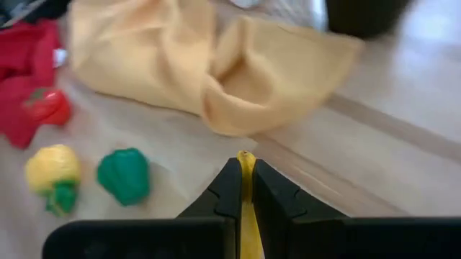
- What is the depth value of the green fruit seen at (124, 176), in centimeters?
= 21.9
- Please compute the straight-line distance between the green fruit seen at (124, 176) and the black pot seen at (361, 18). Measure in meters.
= 0.281
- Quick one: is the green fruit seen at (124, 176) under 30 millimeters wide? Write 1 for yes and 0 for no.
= 0
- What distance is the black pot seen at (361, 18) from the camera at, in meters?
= 0.236
